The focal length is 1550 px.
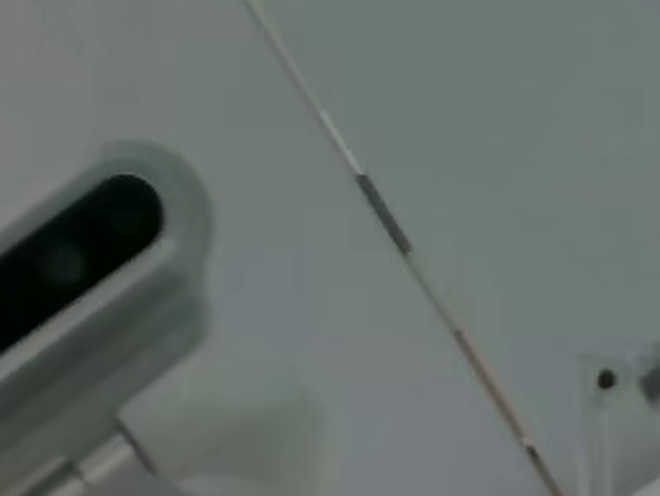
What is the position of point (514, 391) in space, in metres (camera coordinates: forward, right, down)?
(0.742, 0.089, 0.069)

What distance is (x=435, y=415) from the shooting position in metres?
0.741

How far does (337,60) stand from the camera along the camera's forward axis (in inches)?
27.28

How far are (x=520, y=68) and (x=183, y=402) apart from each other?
219 millimetres

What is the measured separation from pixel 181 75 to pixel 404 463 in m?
0.214

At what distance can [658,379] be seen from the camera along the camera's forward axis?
743 mm

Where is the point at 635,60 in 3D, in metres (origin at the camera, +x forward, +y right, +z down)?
(0.705, 0.140, -0.086)

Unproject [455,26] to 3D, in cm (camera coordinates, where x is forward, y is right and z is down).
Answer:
(69.4, 5.6, -9.9)

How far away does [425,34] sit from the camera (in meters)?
0.694

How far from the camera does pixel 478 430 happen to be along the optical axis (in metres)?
0.745

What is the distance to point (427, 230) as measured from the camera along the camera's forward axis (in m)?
0.717

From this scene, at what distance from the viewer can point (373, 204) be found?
0.712 m

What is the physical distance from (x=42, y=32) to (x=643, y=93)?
0.887 ft

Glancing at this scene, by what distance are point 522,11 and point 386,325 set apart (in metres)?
0.159

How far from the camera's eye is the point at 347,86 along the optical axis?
69.6 centimetres

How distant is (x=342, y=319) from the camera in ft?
2.378

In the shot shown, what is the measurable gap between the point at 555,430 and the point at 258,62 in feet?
0.751

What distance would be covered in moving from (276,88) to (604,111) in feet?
0.499
